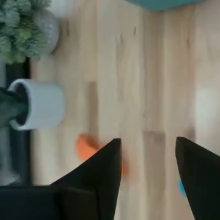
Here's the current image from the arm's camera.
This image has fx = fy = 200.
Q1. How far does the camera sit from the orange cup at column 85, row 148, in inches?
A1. 14.4

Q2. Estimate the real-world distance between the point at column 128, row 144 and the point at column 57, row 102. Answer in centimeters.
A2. 17.6

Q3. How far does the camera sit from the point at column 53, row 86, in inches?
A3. 16.5

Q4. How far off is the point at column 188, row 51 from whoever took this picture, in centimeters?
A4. 25.5

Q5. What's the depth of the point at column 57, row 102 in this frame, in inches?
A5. 16.2

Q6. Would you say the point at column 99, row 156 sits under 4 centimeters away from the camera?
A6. No.

